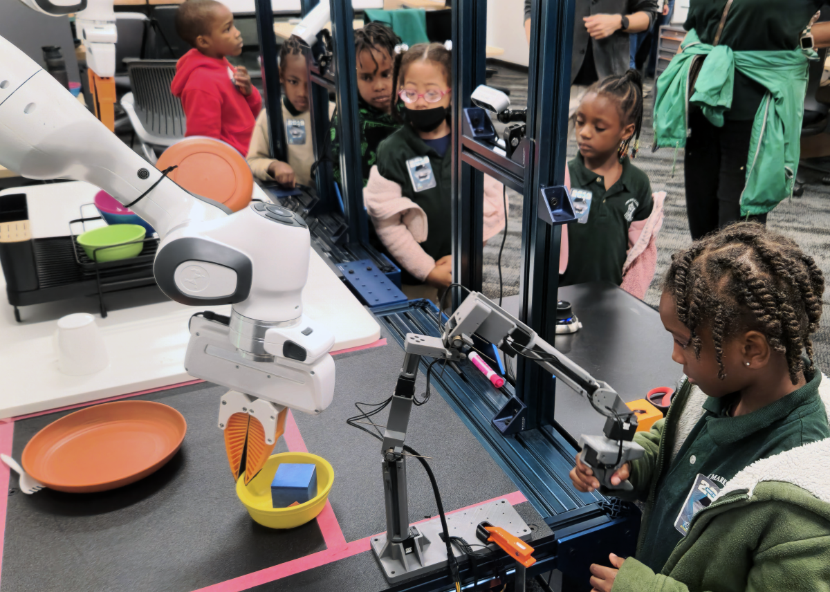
the spot at pixel <32, 474>-to-girl wearing eyeglasses @ <420, 175> depth gap (feet): 2.7
camera range to the terracotta plate @ <105, 446> (feet): 4.7
depth at the spot at pixel <296, 97> (feet): 8.8
the spot at pixel <198, 279> vs the spot at pixel <463, 68> closest: spot at pixel <198, 279>
est. distance the girl wearing eyeglasses @ <420, 175> to the terracotta plate @ <105, 446> (feet): 3.2
